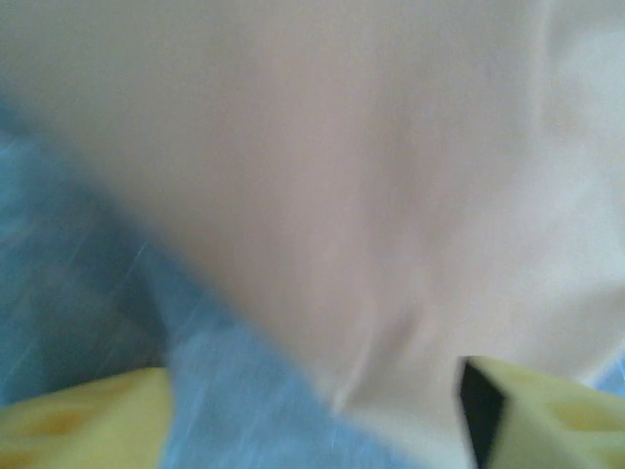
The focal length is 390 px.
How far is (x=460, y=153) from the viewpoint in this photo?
12.7cm

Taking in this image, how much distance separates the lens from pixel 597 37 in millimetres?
147

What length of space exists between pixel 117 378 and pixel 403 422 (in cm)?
10.6

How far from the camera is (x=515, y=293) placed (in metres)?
0.159

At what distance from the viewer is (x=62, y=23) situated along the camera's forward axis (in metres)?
0.072

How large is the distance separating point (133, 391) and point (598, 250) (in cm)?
20.7

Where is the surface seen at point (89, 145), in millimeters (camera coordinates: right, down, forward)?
(-45, -18, 78)

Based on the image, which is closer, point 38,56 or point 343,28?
point 38,56

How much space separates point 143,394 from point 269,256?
0.043m

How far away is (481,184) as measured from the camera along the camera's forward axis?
13.5cm

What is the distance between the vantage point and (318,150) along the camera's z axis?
10.2cm

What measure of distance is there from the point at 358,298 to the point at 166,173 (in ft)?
0.222

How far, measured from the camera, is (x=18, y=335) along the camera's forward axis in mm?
79

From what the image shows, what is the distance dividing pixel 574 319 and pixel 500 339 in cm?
5.7

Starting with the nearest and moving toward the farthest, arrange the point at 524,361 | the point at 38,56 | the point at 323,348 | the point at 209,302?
the point at 38,56, the point at 209,302, the point at 323,348, the point at 524,361

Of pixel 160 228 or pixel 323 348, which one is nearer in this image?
pixel 160 228

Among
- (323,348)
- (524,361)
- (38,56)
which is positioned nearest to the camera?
(38,56)

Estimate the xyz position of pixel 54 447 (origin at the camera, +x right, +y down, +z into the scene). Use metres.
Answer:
(-0.039, 0.032, 0.058)

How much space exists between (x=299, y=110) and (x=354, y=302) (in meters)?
0.060

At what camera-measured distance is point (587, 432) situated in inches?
2.42

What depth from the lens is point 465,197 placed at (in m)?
0.132

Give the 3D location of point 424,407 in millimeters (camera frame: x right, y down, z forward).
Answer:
(45, 67, 148)

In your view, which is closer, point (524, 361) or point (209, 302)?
point (209, 302)
